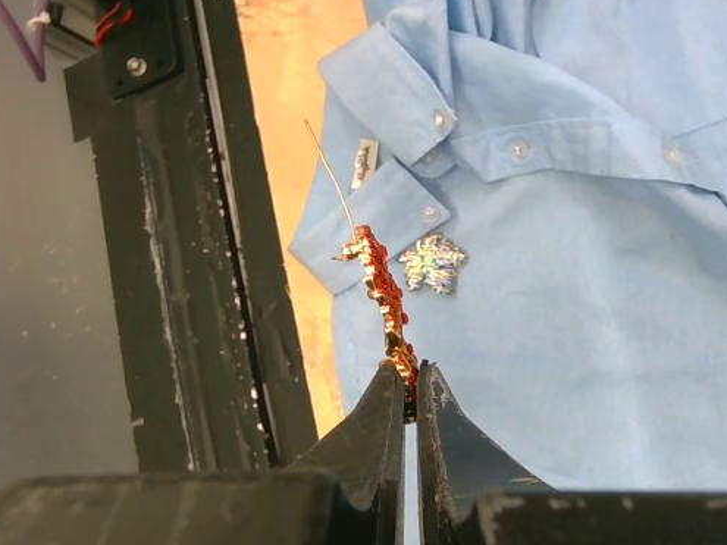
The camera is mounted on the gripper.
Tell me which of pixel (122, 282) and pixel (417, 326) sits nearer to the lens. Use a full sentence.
When pixel (122, 282) and pixel (417, 326) are compared by distance to the camera, the closer is pixel (417, 326).
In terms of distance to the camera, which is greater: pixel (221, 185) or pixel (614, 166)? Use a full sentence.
Out of pixel (221, 185) and pixel (614, 166), the one further from the camera is pixel (221, 185).
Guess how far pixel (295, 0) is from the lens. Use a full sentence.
In camera coordinates, pixel (295, 0) has a depth of 433 millimetres.
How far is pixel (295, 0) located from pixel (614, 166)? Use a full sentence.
The real-world distance between pixel (295, 0) and pixel (614, 166) is approximately 272 millimetres.
